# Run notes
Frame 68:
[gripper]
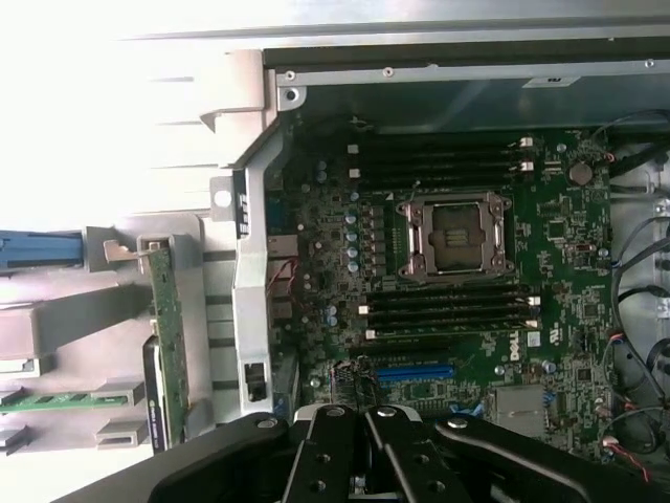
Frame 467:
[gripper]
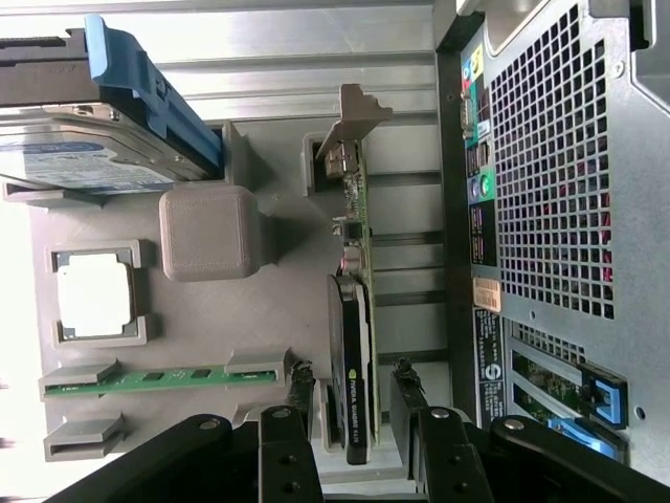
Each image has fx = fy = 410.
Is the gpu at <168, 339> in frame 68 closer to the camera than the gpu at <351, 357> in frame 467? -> No.
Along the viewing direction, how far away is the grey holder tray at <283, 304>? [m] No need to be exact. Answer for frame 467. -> ~0.27 metres.
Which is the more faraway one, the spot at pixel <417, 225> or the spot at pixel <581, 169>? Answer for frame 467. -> The spot at pixel <417, 225>.
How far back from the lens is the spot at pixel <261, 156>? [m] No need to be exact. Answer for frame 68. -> ~0.22 metres.
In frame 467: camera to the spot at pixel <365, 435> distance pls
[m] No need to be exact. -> ~0.20 metres.
